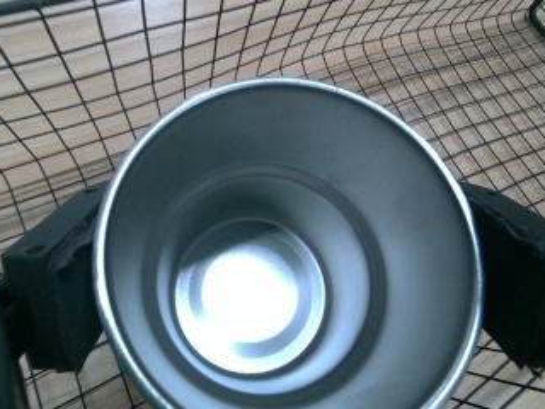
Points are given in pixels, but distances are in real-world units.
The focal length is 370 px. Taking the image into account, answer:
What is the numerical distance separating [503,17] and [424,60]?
0.259 ft

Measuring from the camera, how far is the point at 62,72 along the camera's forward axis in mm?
170

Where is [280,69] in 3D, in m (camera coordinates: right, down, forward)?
(0.004, -0.071, 0.194)

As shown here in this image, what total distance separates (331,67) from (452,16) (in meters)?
0.10

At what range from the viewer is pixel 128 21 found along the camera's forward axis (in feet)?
0.62

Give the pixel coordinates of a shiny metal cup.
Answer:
(285, 256)

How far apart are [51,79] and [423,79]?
19.3cm

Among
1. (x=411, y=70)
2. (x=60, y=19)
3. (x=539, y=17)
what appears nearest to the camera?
(x=60, y=19)

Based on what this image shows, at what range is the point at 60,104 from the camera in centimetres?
16.4

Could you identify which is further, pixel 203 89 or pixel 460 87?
pixel 460 87

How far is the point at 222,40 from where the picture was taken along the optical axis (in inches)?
7.65

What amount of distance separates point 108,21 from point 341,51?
0.407 feet

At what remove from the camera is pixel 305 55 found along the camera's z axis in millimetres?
200

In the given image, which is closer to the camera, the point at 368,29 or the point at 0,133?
the point at 0,133

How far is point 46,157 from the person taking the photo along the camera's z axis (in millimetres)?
155

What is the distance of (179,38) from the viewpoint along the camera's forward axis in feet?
0.62

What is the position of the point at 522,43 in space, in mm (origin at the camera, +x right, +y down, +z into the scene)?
(160, -103, 239)

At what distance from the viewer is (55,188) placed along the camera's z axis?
0.496 feet
